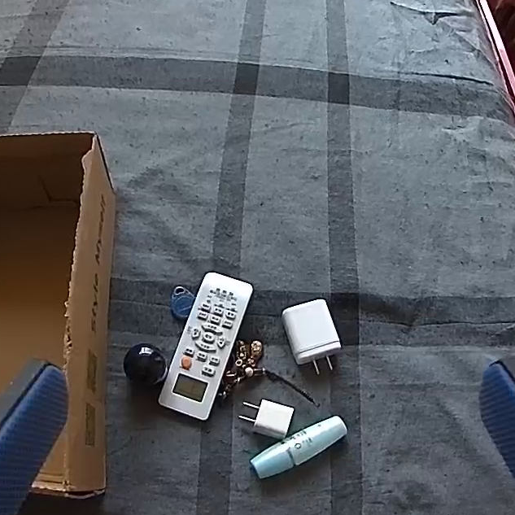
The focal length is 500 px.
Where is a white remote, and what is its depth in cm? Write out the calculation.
Pixel: (216, 313)
Endpoints: (181, 413), (230, 277)
Size in pixels = sqrt((230 - 181)^2 + (413 - 277)^2) = 145 px
Actual size: about 13.4 cm
Depth = focal length * actual size / size in pixels = 500 * 13.4 / 145 = 46.2 cm
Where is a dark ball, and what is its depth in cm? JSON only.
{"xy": [145, 360], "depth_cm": 40.5}
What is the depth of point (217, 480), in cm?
39.1
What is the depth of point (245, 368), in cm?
44.0
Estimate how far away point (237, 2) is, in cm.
68.1
